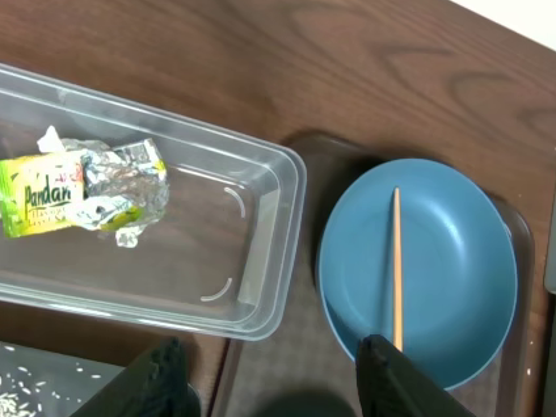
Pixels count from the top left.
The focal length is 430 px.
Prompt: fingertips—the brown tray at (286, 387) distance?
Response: The Euclidean distance from the gripper fingertips to the brown tray at (286, 387) is 299 millimetres.

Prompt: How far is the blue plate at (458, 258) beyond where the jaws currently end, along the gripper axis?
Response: Looking down the gripper's axis, the fingertips are behind the blue plate at (458, 258) by 289 millimetres.

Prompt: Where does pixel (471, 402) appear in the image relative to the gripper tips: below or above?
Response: Pixel (471, 402) appears below the gripper tips in the image.

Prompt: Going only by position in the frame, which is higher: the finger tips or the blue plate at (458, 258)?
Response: The blue plate at (458, 258) is higher in the frame.

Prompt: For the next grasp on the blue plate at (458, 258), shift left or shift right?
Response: To bring the tool in line with the blue plate at (458, 258), nudge it right.

